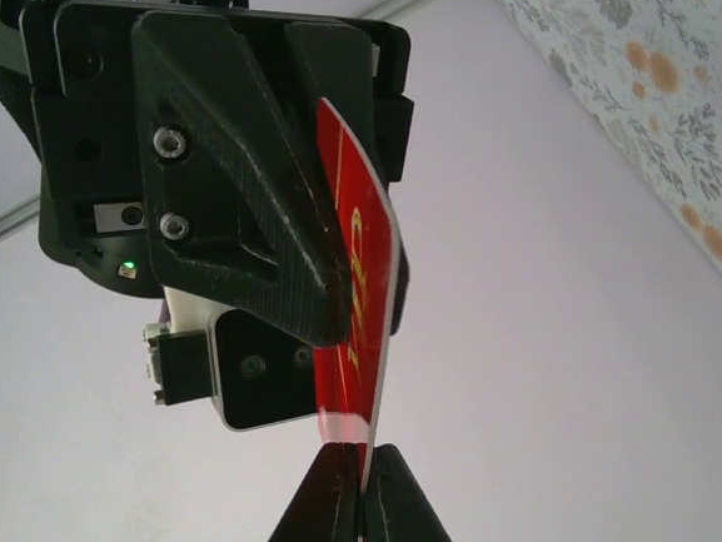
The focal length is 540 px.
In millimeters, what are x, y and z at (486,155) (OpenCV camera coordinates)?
(163, -150, 712)

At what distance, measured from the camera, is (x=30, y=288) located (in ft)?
2.869

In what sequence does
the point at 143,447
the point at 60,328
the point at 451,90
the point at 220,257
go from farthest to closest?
1. the point at 60,328
2. the point at 451,90
3. the point at 143,447
4. the point at 220,257

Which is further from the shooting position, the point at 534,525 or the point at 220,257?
the point at 534,525

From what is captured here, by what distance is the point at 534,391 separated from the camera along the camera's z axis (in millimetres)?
578

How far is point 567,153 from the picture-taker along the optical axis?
67.8cm

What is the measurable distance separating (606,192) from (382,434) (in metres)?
0.385

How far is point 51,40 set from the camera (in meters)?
0.124

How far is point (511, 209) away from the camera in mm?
670

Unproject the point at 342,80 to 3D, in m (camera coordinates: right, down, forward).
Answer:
(-0.004, -0.042, 0.119)

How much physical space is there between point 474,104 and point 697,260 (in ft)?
1.125

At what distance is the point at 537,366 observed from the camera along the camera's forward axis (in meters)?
0.588

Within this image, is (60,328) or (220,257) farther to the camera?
(60,328)

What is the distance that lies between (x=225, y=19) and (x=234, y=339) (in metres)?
0.096

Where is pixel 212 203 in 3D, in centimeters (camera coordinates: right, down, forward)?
(-3.5, -1.6, 12.9)

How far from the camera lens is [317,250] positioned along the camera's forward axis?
8.4 cm

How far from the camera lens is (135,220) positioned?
15.3 cm

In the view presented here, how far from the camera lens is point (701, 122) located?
47.7 centimetres

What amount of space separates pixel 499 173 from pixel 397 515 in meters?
0.669

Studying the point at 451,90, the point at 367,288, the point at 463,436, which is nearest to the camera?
the point at 367,288

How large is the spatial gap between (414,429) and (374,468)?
1.775 feet

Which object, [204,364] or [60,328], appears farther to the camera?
[60,328]

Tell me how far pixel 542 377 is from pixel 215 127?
1.800 ft
